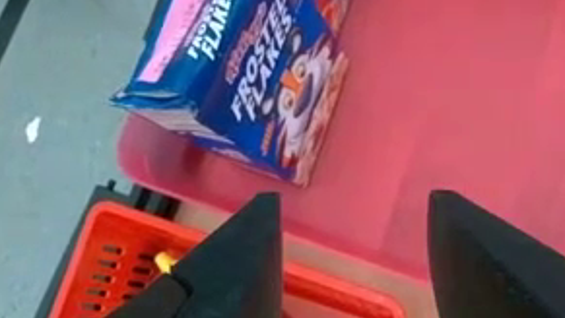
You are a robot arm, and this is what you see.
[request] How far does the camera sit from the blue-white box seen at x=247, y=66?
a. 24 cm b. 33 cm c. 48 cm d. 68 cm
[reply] a
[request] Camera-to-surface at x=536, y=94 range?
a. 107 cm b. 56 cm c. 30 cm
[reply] c
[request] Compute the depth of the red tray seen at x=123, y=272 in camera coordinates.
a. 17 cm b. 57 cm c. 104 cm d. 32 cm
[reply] d
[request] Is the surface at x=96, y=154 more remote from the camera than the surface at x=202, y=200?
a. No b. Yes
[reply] b
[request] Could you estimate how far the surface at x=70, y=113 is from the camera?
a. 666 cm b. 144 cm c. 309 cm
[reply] b
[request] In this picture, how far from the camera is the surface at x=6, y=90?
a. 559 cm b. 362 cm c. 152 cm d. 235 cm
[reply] c
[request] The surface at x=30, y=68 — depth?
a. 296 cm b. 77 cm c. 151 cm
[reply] c
